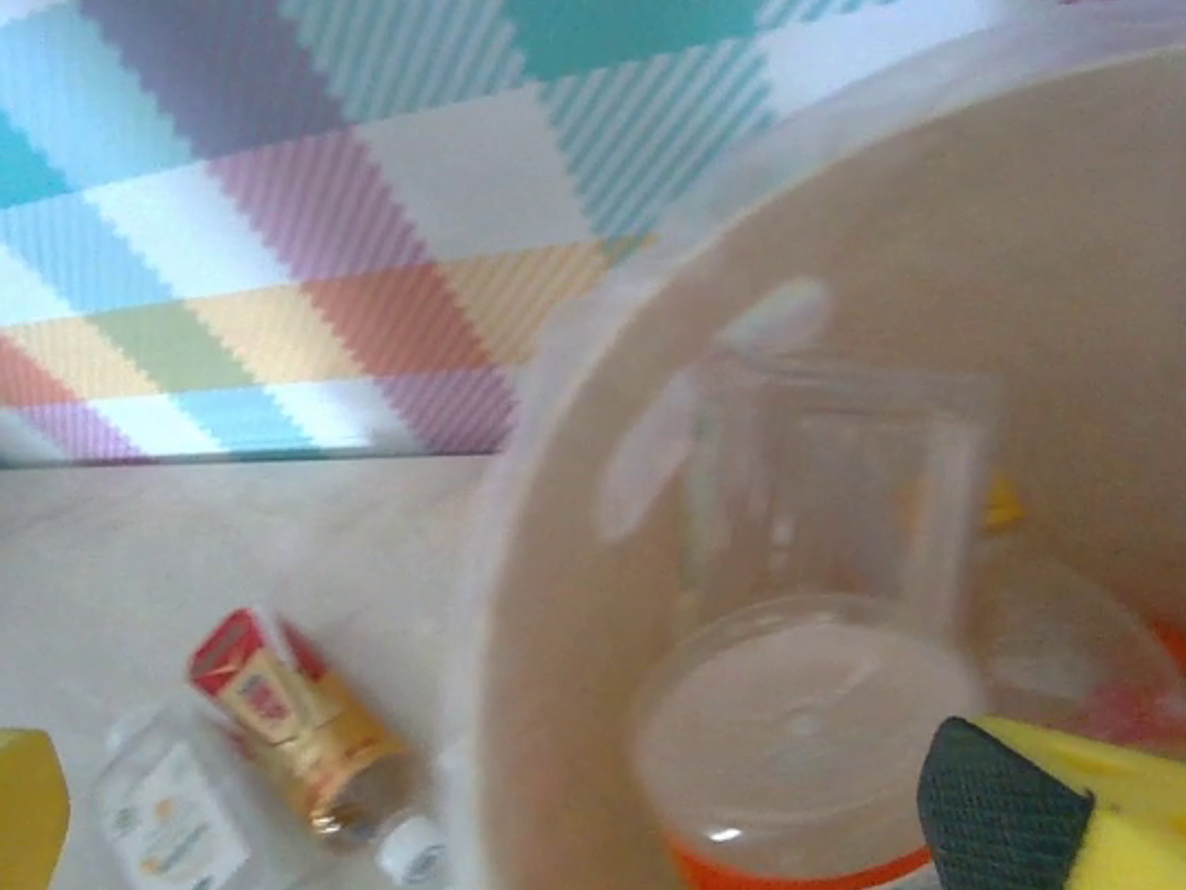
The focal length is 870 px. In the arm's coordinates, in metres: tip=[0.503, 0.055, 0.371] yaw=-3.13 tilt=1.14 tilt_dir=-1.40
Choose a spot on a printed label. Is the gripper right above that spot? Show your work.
Printed label: at (177, 842)
Spot straight below the gripper: below the image
Gap right in the image ≈ -0.287 m
Gap up in the image ≈ 0.082 m
Image right, in the arm's axes = (cos(yaw), sin(yaw)) = (cos(-3.13), sin(-3.13)) = (-1.000, -0.012)
Image up, in the arm's axes = (-sin(yaw), cos(yaw)) = (0.012, -1.000)
Move = gap right * image right + gap up * image up = -0.287 * (-1.000, -0.012) + 0.082 * (0.012, -1.000) = (0.288, -0.079) m
New position = tip + move = (0.503, 0.055) + (0.288, -0.079) = (0.791, -0.024) m
Distance to move = sqrt(0.288^2 + (-0.079)^2) = 0.299 m
Lined up (within 0.02 m)? 0.299 >= 0.02, so no
